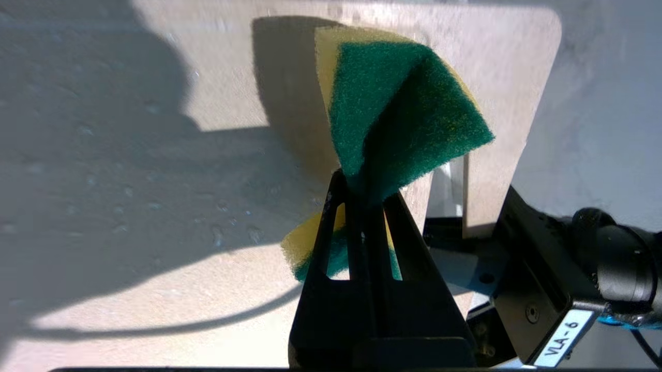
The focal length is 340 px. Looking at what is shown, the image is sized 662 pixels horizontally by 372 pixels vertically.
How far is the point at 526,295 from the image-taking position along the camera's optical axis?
16.9cm

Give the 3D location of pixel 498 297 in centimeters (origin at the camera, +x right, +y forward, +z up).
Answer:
(9.5, 19.1, -6.0)

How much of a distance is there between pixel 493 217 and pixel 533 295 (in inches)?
1.70

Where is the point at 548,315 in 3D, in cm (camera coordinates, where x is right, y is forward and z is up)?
(9.9, 15.3, -5.7)

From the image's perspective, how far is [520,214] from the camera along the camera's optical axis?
18.7 centimetres

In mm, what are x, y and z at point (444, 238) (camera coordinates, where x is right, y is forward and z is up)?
(63, 189, -26)

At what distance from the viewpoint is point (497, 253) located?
0.589 feet

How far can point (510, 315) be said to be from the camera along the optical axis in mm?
182

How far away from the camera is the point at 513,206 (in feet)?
0.636

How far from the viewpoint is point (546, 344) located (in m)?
0.155

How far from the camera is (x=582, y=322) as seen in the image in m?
0.147

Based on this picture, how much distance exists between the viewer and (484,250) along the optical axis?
18.2cm

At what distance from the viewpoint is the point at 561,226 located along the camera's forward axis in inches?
7.48
